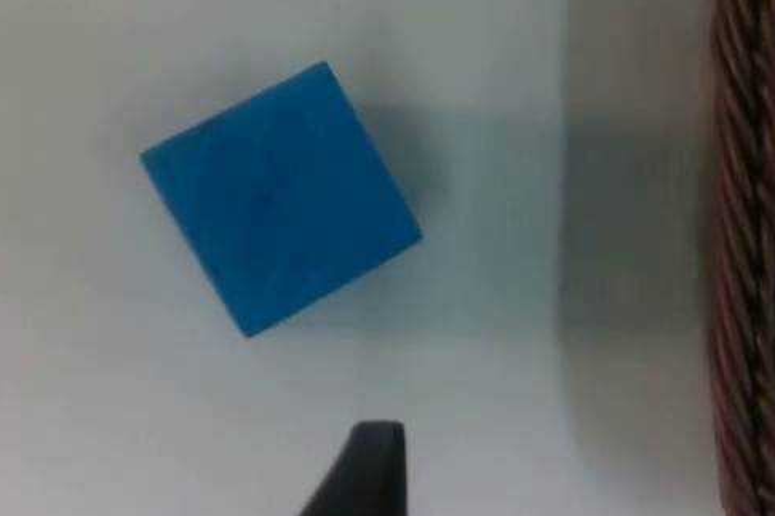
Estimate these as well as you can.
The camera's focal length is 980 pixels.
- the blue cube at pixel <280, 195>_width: 5 centimeters.
